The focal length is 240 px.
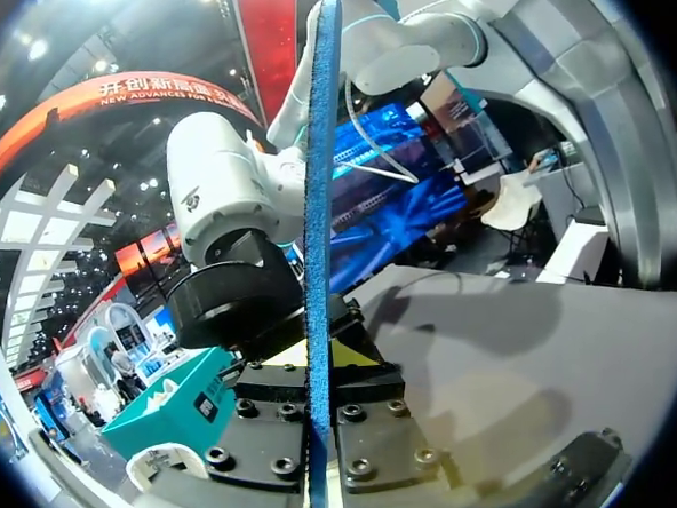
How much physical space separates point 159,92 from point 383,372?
467.6 centimetres

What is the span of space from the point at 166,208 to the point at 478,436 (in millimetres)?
7860

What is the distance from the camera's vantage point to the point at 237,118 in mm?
4689

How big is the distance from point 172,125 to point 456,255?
5834 mm

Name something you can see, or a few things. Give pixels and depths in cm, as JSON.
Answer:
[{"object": "insole", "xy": [320, 266], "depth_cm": 7.0}]

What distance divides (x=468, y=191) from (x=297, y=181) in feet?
13.54

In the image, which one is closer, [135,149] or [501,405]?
[501,405]

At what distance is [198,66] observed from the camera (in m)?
3.12

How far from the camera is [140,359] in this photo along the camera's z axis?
3.60 metres

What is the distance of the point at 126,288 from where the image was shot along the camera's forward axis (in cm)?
493.2

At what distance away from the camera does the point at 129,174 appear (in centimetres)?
393.5

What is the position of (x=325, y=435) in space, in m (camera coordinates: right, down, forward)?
(-0.004, 0.063, 0.067)

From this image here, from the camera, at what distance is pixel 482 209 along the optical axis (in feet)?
10.28

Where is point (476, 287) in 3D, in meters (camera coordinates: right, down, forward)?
(0.258, 0.063, 0.398)

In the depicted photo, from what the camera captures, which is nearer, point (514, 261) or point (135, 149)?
point (514, 261)

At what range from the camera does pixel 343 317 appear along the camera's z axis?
151mm

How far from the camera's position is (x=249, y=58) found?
332.1 centimetres

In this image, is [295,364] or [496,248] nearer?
[295,364]
